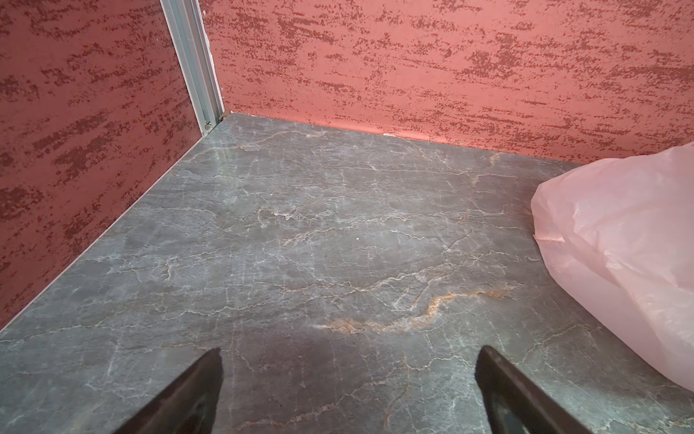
please estimate depth for point x=393, y=56
Tell me briefly.
Close to 0.364 m.
how about point x=486, y=288, is it farther than 0.1 m from the camera
Yes.
Depth to point x=345, y=370, please. Tell me briefly.
Looks like 0.177 m.
At what distance from the camera does point x=353, y=414 appear? Tell me briefly.
The camera is 0.160 m from point x=353, y=414.
